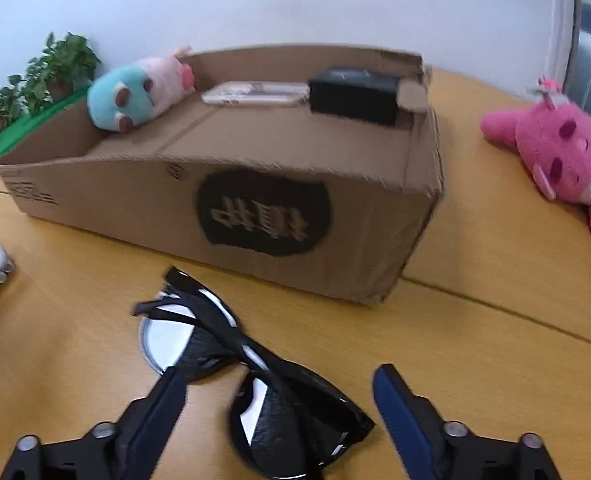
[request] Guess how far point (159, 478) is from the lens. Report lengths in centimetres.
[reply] 9.8
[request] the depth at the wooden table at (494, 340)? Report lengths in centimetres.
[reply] 14.3
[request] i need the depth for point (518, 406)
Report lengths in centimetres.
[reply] 11.3
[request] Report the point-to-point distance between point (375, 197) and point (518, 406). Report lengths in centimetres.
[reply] 14.5
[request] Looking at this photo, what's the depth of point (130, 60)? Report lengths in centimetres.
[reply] 94.8
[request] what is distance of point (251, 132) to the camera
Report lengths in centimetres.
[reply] 31.2
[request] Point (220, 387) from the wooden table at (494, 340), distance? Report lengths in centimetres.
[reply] 16.3
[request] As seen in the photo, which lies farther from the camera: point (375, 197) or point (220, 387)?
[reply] point (220, 387)
